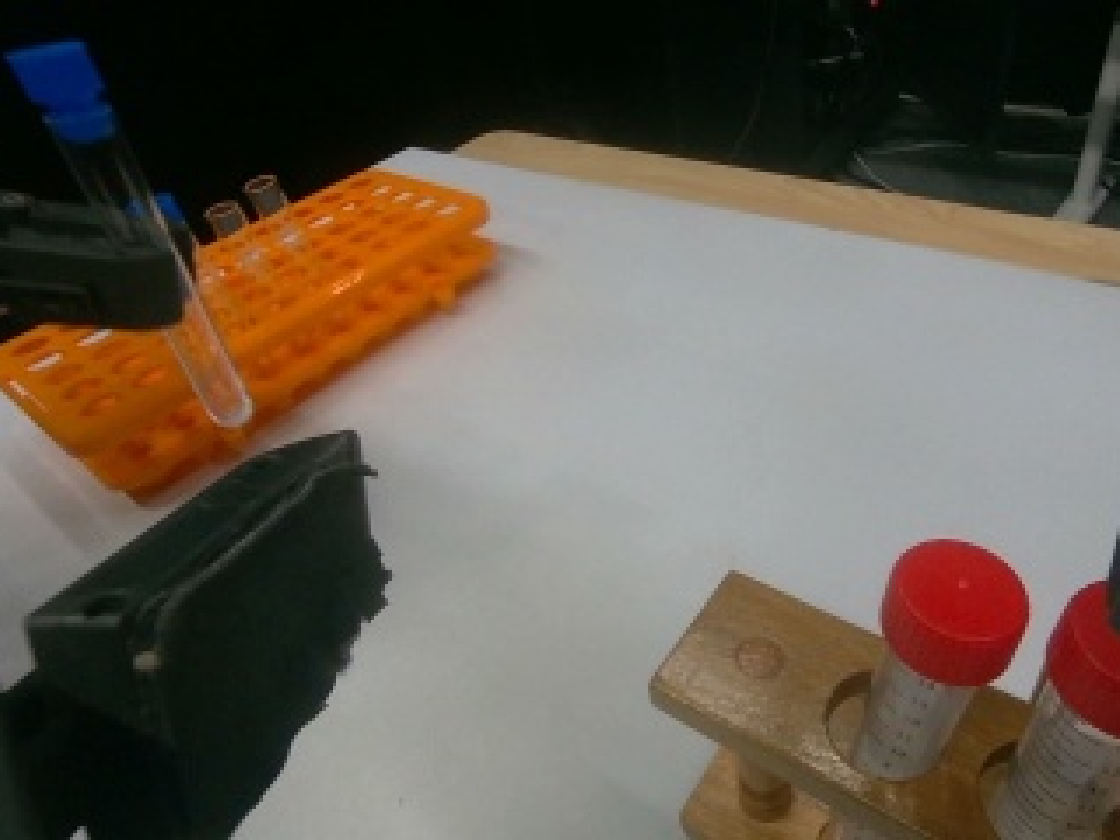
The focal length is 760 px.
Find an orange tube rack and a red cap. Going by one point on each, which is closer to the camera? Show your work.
Orange tube rack: at (365, 257), depth ≈ 40.6 cm
Red cap: at (957, 596), depth ≈ 11.3 cm
Compare the depths: 11.3 < 40.6
Closer to the camera: red cap
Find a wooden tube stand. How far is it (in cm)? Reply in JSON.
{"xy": [761, 677], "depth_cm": 15.7}
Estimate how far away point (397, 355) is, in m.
0.417
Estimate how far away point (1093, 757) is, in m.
0.111
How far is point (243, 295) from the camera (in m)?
0.393
